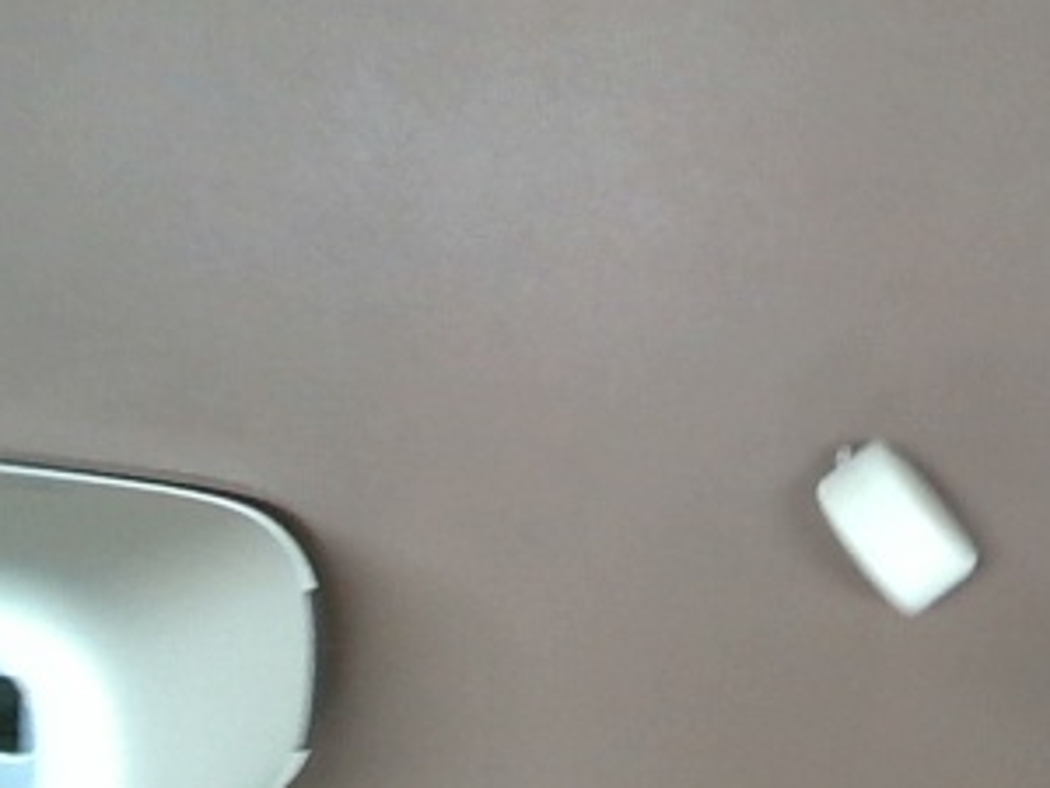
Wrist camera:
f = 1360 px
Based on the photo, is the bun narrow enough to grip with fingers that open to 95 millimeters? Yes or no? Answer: Yes
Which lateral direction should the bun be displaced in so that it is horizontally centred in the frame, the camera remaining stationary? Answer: left
